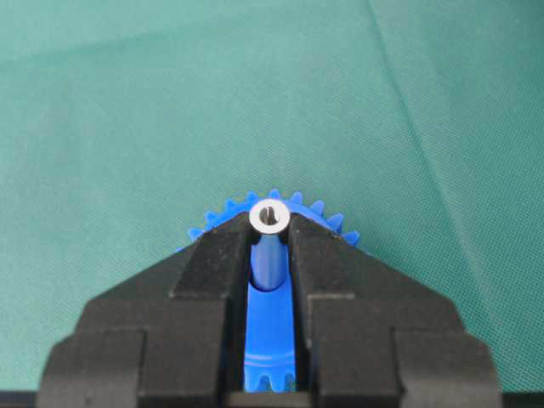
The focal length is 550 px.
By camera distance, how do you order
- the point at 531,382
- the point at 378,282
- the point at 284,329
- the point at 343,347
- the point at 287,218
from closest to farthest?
1. the point at 343,347
2. the point at 378,282
3. the point at 287,218
4. the point at 284,329
5. the point at 531,382

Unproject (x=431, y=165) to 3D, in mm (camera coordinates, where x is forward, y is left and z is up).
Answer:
(257, -76, 22)

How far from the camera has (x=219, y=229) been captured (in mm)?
138

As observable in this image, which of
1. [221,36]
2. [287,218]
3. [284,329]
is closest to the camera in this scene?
[287,218]

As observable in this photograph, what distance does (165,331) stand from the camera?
8.5 cm

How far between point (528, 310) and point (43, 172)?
229mm

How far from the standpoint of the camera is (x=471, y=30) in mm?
286

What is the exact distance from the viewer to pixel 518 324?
0.741ft

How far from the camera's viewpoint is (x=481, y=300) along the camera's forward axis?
23.1cm

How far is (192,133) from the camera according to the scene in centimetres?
27.3

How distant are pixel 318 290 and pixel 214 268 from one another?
23 millimetres

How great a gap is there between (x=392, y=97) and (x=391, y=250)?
8.0 centimetres

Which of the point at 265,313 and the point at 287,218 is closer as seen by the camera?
the point at 287,218

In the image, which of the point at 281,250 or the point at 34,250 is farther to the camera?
the point at 34,250

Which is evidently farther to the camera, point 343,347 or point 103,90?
point 103,90

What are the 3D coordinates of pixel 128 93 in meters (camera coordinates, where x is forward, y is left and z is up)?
(0.286, 0.072, 0.062)

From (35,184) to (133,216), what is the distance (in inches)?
2.11

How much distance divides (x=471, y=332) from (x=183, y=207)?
137 millimetres

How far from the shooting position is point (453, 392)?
77mm

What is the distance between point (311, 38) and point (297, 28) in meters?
0.010

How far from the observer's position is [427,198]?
251mm

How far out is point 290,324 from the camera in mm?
190

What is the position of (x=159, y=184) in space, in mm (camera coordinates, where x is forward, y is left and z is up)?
(263, 52, 13)
